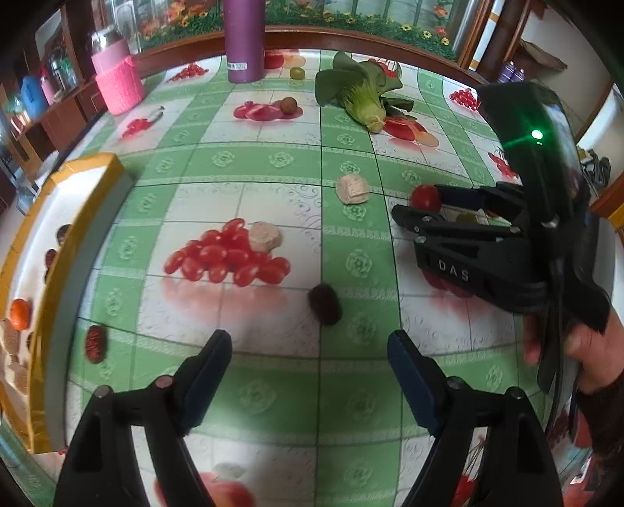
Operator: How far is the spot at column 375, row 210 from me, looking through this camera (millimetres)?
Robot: 197 millimetres
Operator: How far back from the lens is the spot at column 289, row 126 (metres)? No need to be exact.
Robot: 0.24 metres
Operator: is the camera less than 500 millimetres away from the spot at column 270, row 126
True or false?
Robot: true
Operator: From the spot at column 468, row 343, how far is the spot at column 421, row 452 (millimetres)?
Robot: 94 millimetres
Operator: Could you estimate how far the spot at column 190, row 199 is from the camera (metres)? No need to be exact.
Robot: 0.19 metres
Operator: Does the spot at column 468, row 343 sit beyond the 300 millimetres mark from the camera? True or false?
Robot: false
